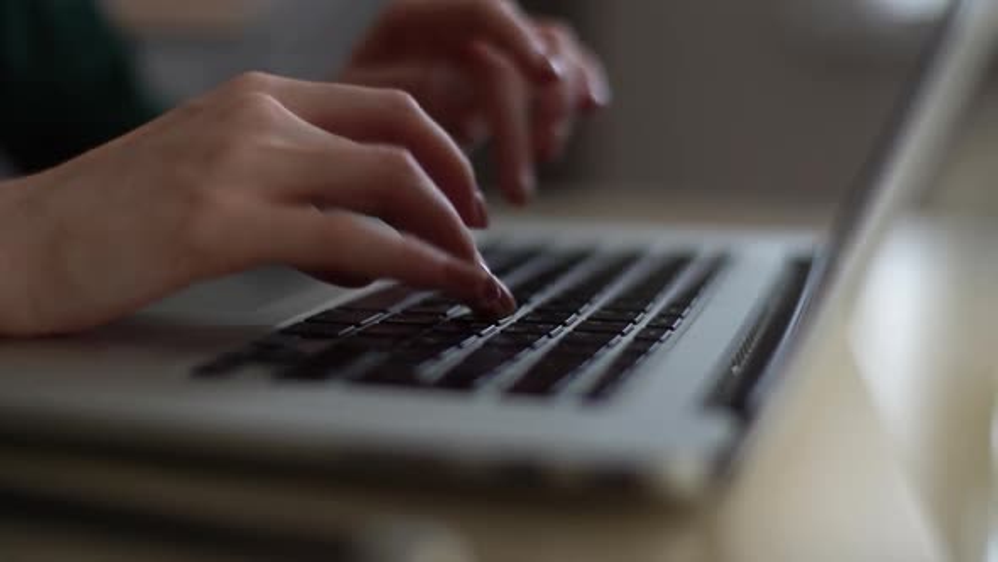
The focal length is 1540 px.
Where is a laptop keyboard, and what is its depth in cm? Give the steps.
Location: (504, 354)
Endpoints: (195, 374), (718, 273)
Size in pixels = sqrt((718 - 195)^2 + (374 - 273)^2) = 533 px
Physical size: about 18.0 cm
Depth = focal length * physical size / size in pixels = 1540 * 18.0 / 533 = 52.0 cm
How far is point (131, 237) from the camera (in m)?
0.50
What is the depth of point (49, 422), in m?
0.43
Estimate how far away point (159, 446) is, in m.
0.42
